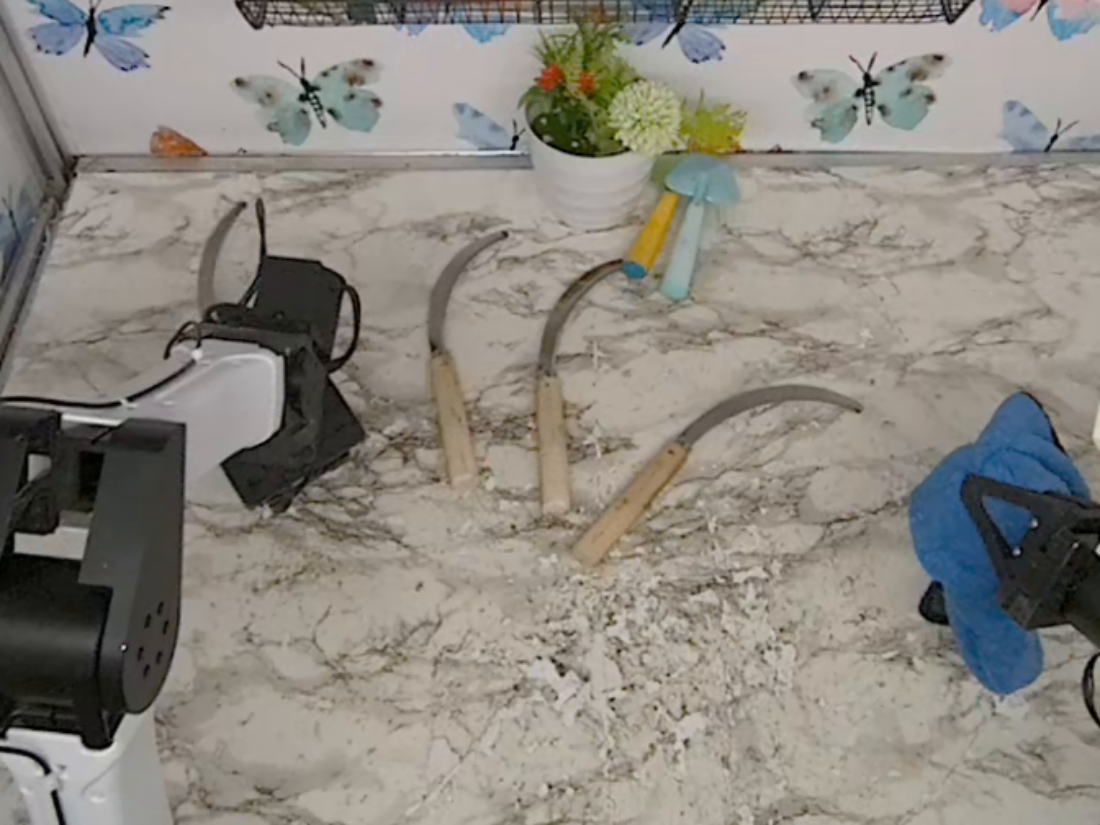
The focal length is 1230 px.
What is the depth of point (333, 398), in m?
0.94
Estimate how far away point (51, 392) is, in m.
1.07
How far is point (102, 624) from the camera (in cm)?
51.7
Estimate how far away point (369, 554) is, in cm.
96.4
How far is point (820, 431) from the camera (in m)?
1.04
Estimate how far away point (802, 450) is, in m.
1.02
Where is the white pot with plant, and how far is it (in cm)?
(599, 133), 107.1 cm
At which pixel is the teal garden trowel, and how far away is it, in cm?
(703, 177), 119.1 cm
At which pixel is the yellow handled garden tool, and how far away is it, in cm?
(653, 231), 115.4 cm
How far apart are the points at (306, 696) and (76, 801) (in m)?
0.34
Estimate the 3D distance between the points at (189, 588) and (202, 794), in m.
0.16
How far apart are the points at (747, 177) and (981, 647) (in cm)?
56.6
